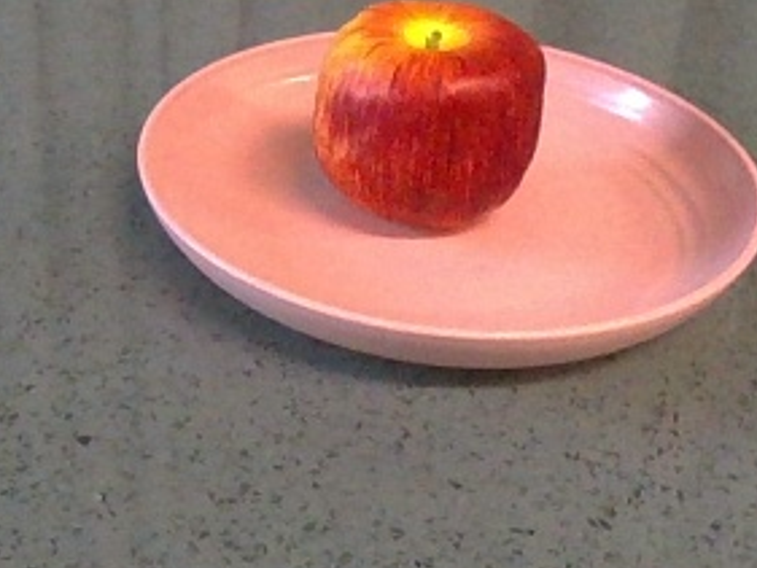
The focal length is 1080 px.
Is the apple too wide to go between the gripper's fingers at their full opening of 10 centimeters? no
In this image, would the plate at x=629, y=238 be right or left of the apple? right
The apple is the goal: which vertical direction on screen gets the plate at x=629, y=238 there? up
